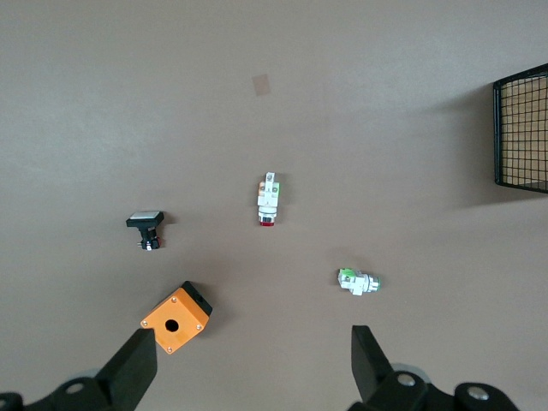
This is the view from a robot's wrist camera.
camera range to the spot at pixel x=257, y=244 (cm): 55
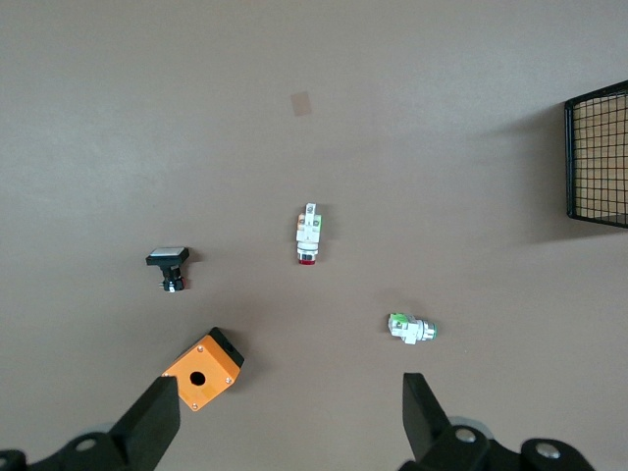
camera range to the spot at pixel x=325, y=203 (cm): 53
